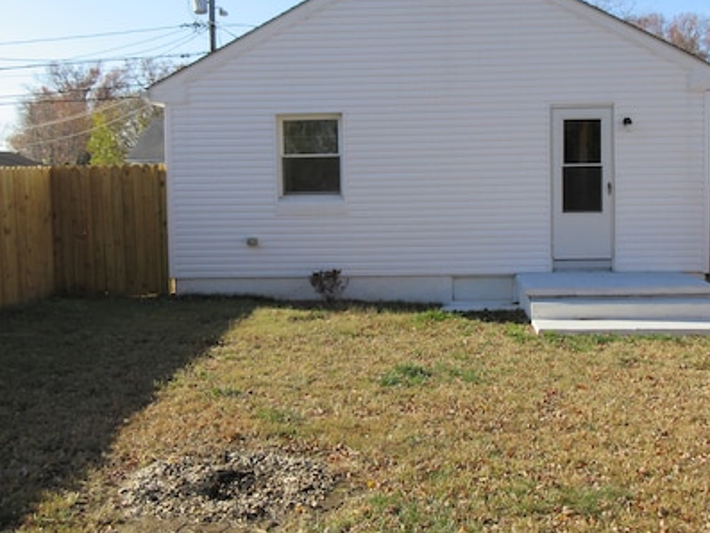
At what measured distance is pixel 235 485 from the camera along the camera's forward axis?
171 inches

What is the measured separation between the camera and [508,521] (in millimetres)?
3777

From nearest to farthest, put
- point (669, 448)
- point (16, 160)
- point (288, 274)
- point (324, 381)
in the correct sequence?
point (669, 448)
point (324, 381)
point (288, 274)
point (16, 160)

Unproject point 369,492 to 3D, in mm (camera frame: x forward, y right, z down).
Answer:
(4172, 79, 1187)

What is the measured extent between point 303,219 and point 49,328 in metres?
3.59

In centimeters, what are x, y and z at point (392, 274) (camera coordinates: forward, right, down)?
(1080, 52, 11)

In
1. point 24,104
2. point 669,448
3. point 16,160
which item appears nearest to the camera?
point 669,448

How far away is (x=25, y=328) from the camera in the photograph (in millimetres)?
8845

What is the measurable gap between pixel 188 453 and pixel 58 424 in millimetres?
1193

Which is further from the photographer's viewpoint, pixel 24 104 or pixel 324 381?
pixel 24 104

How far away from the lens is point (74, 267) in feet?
38.9

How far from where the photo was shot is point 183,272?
36.9ft

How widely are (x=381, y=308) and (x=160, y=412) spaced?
488cm

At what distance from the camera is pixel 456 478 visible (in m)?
4.31

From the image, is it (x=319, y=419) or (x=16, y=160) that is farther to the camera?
(x=16, y=160)

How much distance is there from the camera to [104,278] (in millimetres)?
11852

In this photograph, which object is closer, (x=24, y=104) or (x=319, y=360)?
(x=319, y=360)

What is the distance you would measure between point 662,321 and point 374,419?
4.66 meters

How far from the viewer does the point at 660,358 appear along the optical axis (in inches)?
281

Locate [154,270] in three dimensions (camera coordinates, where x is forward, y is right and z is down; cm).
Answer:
(1185, -297, 6)

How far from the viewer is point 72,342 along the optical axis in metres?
8.18

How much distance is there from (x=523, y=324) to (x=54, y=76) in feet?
164

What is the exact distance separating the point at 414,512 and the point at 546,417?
185cm
